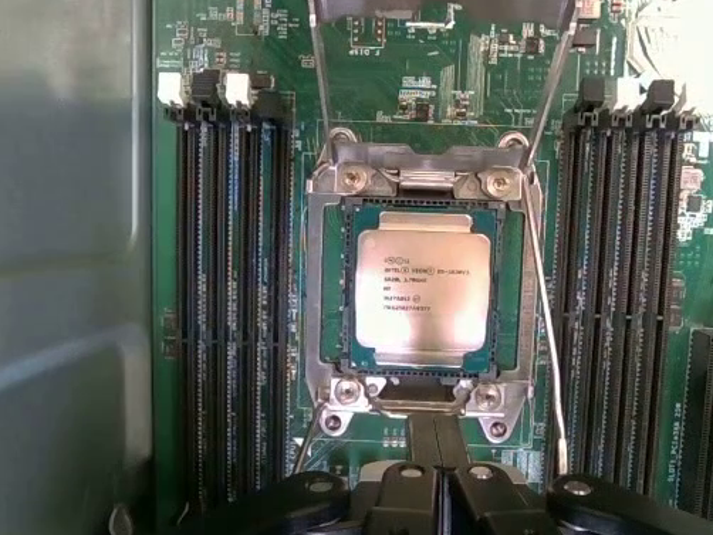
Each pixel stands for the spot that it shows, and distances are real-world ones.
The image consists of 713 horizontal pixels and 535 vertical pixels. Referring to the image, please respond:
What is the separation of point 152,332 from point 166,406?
26 mm

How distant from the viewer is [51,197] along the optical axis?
141mm

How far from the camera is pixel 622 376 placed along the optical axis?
0.588 ft

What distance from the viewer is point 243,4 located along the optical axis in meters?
0.182

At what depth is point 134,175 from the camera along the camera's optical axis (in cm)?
18.2

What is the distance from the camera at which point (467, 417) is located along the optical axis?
0.185m

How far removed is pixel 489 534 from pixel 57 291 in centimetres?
11.9

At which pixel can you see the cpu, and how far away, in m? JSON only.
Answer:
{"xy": [423, 290], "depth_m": 0.177}

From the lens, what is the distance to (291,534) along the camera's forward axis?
3.64 inches

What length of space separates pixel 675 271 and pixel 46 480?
0.195m

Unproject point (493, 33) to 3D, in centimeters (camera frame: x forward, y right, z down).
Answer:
(17.6, 4.4, -7.5)

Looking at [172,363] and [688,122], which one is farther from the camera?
[172,363]

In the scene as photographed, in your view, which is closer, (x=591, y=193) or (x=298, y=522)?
(x=298, y=522)

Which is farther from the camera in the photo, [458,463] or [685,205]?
[685,205]

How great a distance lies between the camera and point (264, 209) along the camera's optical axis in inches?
7.29

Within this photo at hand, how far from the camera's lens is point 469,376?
179mm

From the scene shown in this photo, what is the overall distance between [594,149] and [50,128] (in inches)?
6.06

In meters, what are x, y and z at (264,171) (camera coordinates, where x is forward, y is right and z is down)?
(0.184, -0.030, -0.031)
